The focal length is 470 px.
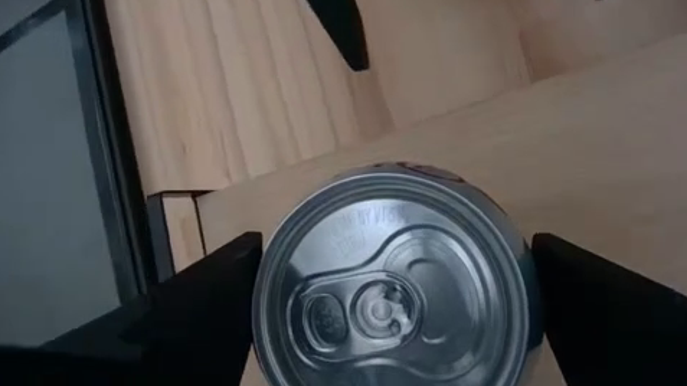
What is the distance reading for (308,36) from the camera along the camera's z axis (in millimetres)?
393

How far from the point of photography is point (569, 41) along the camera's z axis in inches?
12.20

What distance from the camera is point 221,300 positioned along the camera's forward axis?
8.1cm

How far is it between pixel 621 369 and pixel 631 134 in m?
0.130

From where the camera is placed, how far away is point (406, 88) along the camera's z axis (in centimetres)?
35.8

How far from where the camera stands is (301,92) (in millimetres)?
397

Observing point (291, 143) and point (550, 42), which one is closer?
point (550, 42)

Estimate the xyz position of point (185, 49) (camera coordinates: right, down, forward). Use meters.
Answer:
(-0.152, -0.138, 0.447)

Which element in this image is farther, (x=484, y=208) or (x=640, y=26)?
(x=640, y=26)

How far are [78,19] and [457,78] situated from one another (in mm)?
396

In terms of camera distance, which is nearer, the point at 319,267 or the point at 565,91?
the point at 319,267

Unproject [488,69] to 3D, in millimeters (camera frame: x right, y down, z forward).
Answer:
(106, -90, 333)

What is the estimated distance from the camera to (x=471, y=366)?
7.9 centimetres

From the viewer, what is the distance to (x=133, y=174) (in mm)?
467

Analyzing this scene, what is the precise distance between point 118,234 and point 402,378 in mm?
445

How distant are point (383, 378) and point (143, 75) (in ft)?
1.522

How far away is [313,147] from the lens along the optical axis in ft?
1.285
